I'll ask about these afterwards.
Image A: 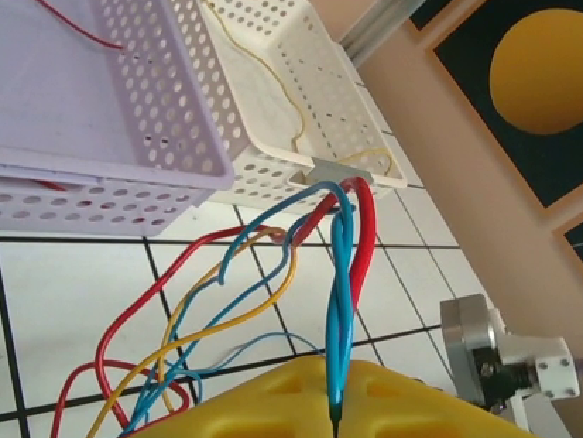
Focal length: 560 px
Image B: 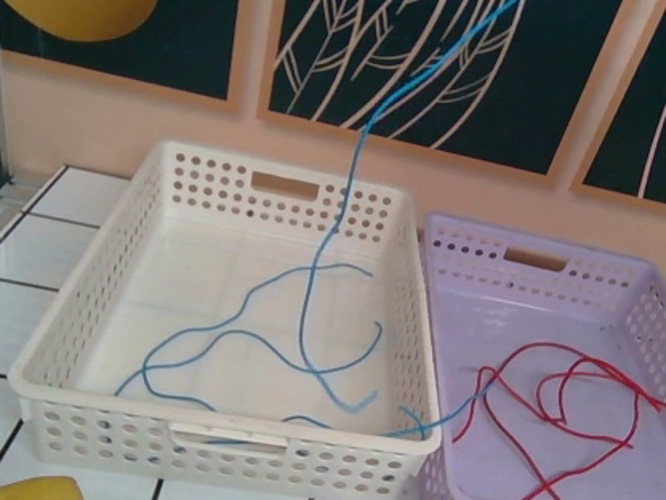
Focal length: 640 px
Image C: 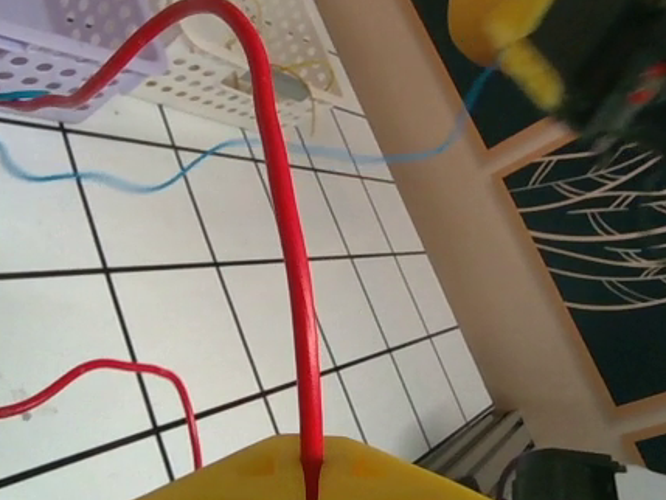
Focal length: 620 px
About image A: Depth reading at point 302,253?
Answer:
about 20in
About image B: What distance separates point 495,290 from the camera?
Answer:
about 26in
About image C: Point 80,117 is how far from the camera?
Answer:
about 15in
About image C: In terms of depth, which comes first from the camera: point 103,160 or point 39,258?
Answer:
point 39,258
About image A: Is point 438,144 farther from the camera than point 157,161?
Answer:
yes
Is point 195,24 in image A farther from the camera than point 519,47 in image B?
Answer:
no
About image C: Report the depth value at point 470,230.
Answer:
about 32in
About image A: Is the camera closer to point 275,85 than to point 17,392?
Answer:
no
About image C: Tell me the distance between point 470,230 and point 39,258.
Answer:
about 24in
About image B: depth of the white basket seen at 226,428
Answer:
about 14in
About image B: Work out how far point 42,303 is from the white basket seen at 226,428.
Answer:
about 10in
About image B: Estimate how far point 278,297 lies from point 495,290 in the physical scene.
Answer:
about 9in
